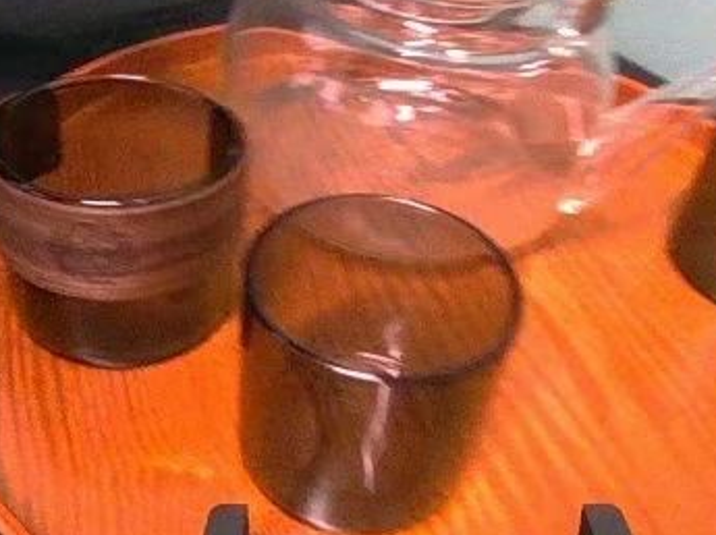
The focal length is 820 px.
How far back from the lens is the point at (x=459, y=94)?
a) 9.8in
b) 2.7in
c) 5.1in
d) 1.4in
a) 9.8in
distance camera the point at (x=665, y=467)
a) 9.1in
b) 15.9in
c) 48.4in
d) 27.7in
a) 9.1in
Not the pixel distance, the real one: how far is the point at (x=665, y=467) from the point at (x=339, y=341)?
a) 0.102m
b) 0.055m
a) 0.102m
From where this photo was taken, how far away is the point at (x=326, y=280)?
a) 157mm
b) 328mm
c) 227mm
c) 227mm
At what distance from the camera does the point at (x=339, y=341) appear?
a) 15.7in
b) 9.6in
b) 9.6in
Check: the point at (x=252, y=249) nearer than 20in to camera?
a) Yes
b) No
a) Yes
